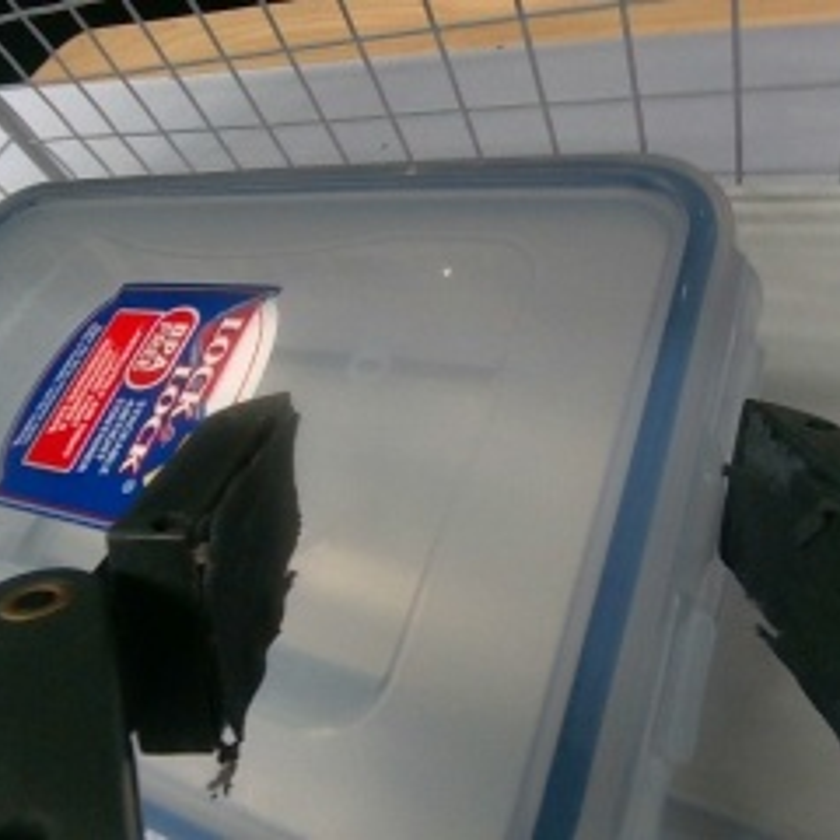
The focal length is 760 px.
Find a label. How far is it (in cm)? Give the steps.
Pixel: (141, 400)
Edges: (11, 505), (245, 283)
Size in the image = √((245 − 11)² + (505 − 283)²) = 323 px
Physical size ≈ 6.4 cm
Depth = focal length × physical size ÷ size in the image = 760 × 6.4 ÷ 323 = 15.1 cm
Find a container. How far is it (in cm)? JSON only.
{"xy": [397, 439], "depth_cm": 11.8}
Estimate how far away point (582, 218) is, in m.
0.14
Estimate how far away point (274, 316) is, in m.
0.15
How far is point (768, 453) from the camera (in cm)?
8.8
